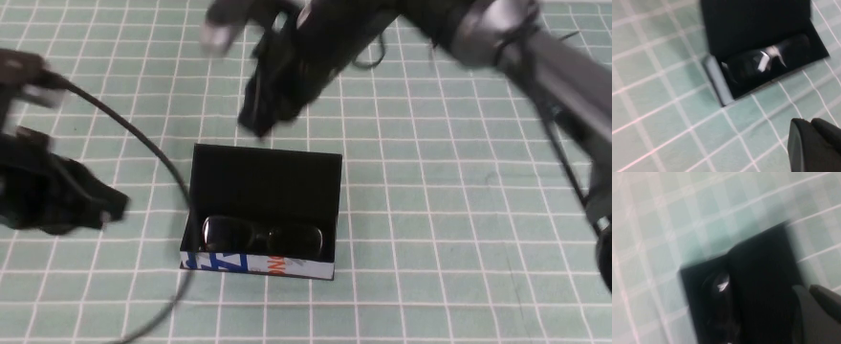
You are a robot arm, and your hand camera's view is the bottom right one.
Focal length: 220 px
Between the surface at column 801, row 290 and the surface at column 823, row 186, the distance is 238 mm.
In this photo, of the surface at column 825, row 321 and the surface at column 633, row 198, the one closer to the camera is the surface at column 825, row 321.
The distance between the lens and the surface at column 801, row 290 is 103 mm.
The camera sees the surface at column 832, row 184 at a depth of 290 mm.
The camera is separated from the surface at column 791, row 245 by 281 mm.
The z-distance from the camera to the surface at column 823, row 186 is 290 mm.
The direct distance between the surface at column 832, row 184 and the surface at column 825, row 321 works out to 280 mm.
